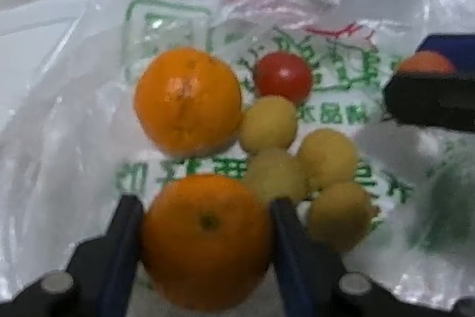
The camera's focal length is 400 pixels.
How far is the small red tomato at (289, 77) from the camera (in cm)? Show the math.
Real size ~ 2.8 cm
Endpoints: (254, 69), (313, 83)
Size in pixels = sqrt((313 - 254)**2 + (83 - 69)**2) = 61 px
Depth = focal length * real size / size in pixels = 400 * 2.8 / 61 = 18.4 cm
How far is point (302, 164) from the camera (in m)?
0.15
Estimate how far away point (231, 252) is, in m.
0.10
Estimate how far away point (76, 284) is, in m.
0.07
